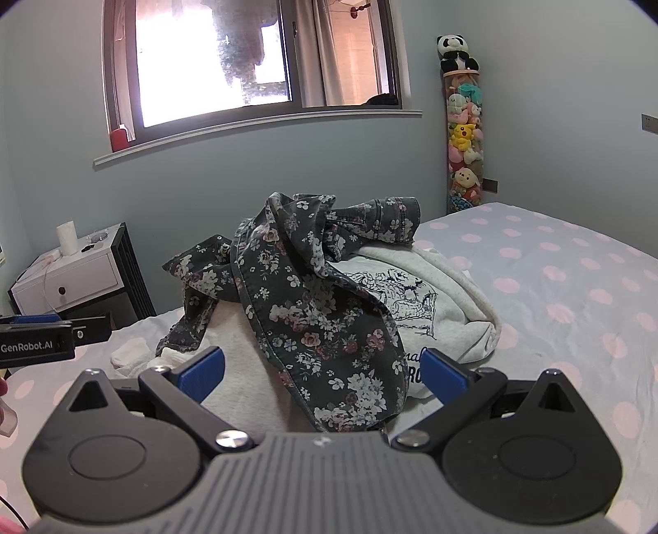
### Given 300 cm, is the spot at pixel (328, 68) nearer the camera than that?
yep

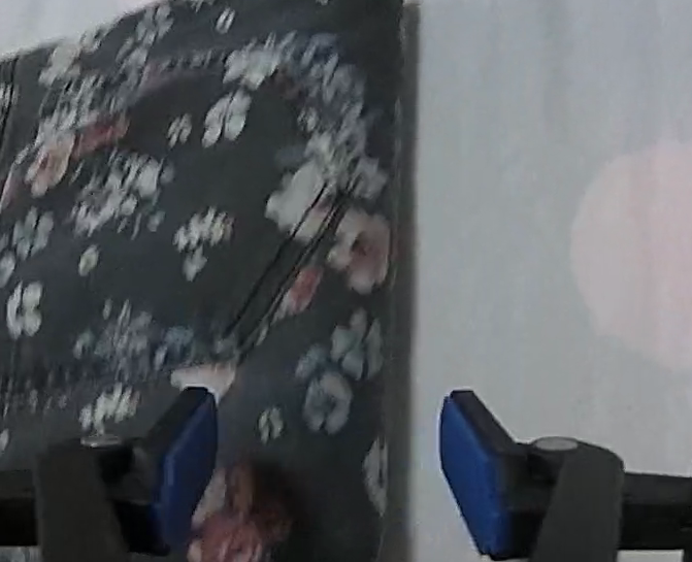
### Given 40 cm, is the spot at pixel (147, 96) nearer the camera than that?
yep

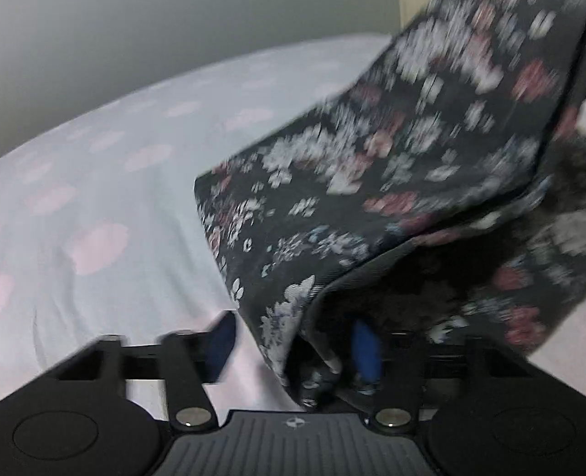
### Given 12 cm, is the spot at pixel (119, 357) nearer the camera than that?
yep

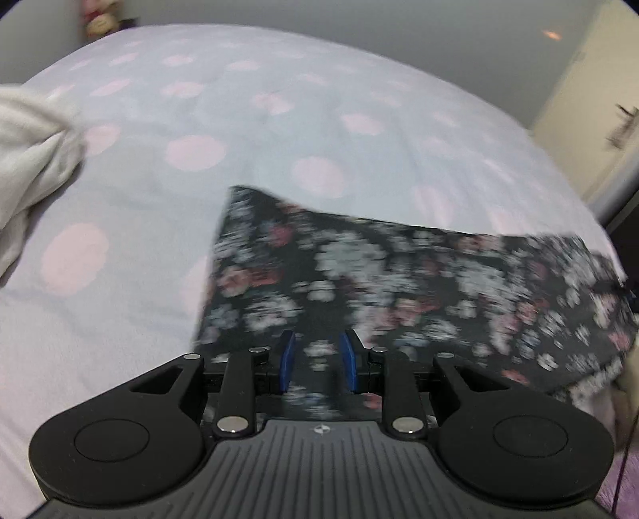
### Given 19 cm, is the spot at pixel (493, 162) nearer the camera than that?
nope

